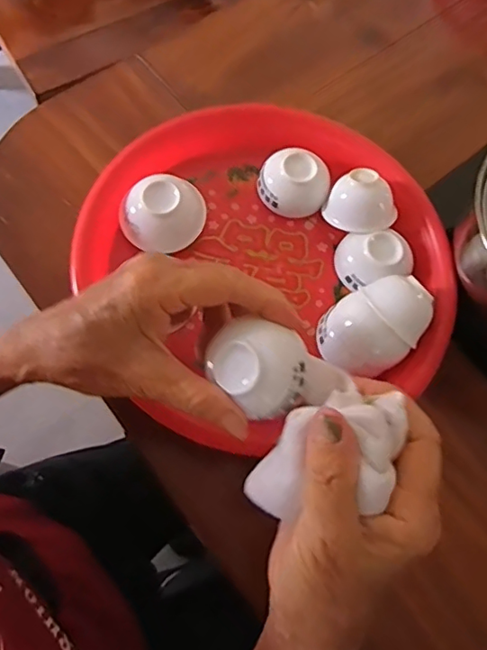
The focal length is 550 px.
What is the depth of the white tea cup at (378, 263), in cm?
39.5
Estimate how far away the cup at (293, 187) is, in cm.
41.6
